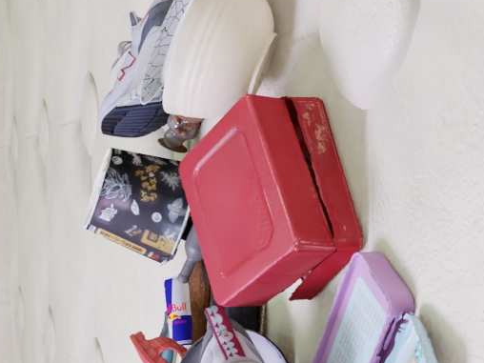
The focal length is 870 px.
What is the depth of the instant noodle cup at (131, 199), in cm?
106.6
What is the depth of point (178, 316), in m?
1.105
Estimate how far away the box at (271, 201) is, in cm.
76.5
